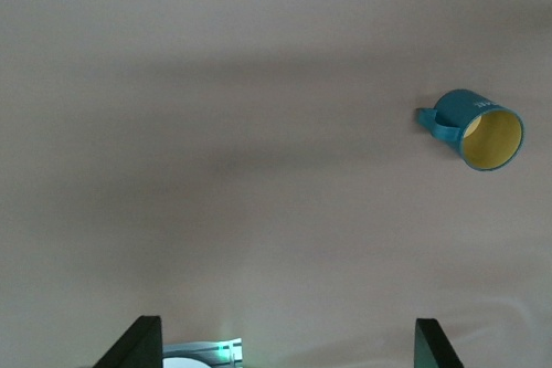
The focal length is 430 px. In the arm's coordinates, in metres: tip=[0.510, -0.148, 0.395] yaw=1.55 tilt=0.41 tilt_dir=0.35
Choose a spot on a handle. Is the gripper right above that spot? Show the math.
Handle: at (449, 134)
Spot straight below the gripper: (254, 68)
Error right in the image ≈ 0.223 m
Error up in the image ≈ -0.072 m
Image right, in the arm's axes = (cos(yaw), sin(yaw)) = (cos(1.55), sin(1.55)) = (0.021, 1.000)
Image up, in the arm's axes = (-sin(yaw), cos(yaw)) = (-1.000, 0.021)
Move = error right × image right + error up × image up = 0.223 × (0.021, 1.000) + (-0.072) × (-1.000, 0.021) = (0.077, 0.221) m
Goal = tip + move = (0.510, -0.148) + (0.077, 0.221) = (0.587, 0.073) m
Distance to move = √(0.077² + 0.221²) = 0.234 m
Lined up (within 0.02 m)? 0.234 ≥ 0.02, so no
